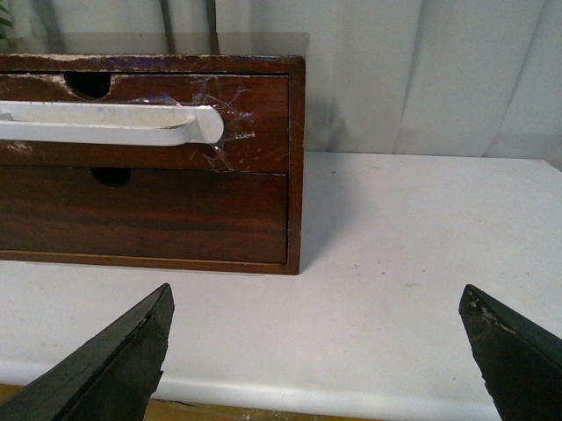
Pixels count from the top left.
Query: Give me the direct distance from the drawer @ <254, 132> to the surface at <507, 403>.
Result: 243mm.
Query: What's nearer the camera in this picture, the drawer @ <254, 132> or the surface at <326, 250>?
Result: The drawer @ <254, 132>.
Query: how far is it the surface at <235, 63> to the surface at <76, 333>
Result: 265mm.
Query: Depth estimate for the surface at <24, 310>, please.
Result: 327mm.
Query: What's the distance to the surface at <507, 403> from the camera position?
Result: 82mm.
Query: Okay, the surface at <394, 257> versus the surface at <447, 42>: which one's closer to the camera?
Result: The surface at <394, 257>.
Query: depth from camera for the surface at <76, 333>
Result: 304mm.
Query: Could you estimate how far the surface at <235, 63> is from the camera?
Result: 259mm.
